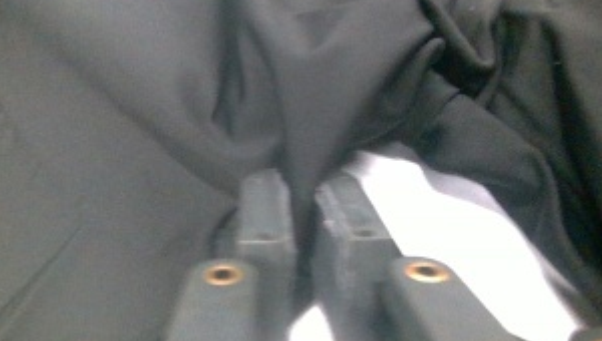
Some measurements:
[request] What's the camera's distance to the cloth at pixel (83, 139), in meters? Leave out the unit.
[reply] 0.133
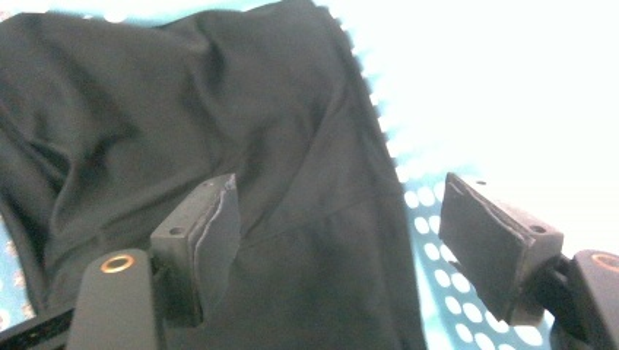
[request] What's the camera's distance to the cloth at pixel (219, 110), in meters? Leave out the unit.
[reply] 0.169
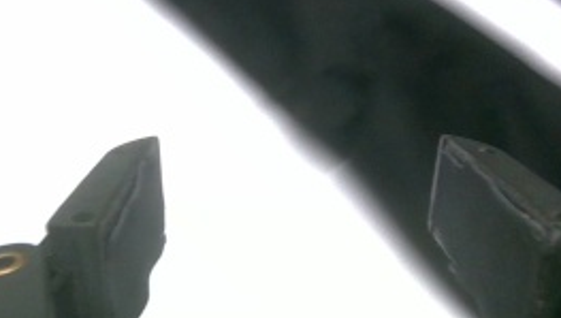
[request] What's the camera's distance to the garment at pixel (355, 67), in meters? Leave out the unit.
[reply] 0.257
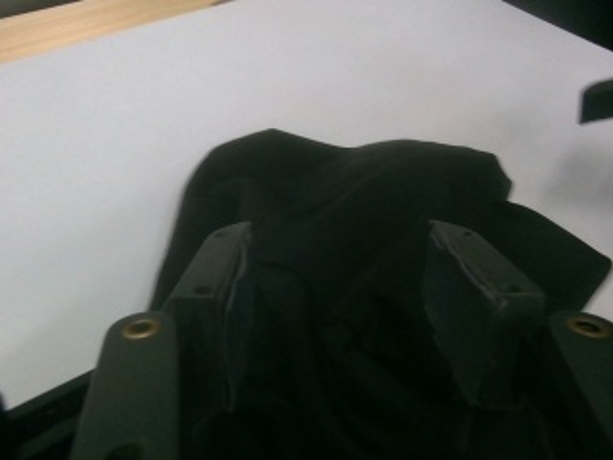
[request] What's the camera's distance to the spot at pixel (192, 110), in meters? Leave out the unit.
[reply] 0.278
